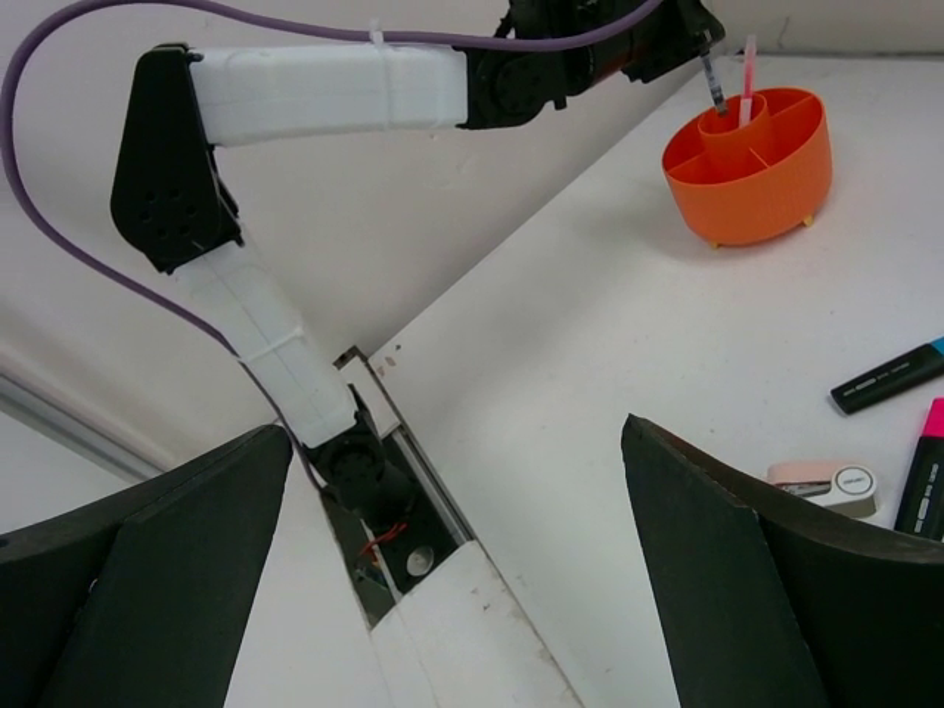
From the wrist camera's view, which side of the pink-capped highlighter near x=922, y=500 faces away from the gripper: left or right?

Right.

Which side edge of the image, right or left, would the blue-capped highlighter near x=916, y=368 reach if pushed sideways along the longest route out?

Left.

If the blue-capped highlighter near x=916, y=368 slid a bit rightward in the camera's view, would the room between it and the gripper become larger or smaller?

Larger.

